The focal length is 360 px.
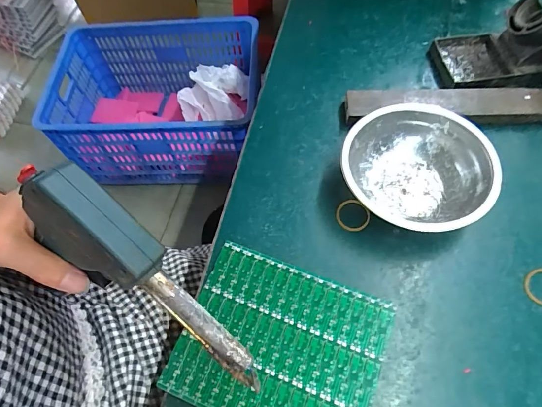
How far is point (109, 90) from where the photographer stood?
1.230m

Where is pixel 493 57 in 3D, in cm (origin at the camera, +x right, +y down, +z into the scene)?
(24.4, -16.0, 41.4)

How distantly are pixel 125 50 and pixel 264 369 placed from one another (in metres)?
1.142

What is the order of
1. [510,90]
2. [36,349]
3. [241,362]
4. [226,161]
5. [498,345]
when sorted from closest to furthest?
[241,362] → [36,349] → [498,345] → [510,90] → [226,161]

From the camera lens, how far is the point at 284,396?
0.260 m

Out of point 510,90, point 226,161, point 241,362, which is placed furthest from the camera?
point 226,161

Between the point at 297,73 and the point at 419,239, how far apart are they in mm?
223

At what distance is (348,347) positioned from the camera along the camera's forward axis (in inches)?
10.82

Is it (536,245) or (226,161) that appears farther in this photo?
(226,161)

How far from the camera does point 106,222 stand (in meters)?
0.198

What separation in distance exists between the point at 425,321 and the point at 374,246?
2.85 inches

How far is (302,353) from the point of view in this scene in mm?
273

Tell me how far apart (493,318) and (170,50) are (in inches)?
43.61

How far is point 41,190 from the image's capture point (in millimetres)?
190

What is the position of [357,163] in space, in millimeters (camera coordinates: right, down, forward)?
(81, -38, 348)

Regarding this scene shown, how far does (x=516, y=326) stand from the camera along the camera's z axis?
0.955 ft

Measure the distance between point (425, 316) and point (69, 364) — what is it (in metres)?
0.294

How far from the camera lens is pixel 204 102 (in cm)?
112.7

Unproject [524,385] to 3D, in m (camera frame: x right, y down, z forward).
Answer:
(0.187, 0.135, 0.272)

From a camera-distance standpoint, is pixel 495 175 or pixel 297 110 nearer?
pixel 495 175

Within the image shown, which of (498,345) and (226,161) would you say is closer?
(498,345)

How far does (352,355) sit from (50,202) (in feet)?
0.752

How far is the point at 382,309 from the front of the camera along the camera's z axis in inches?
11.29
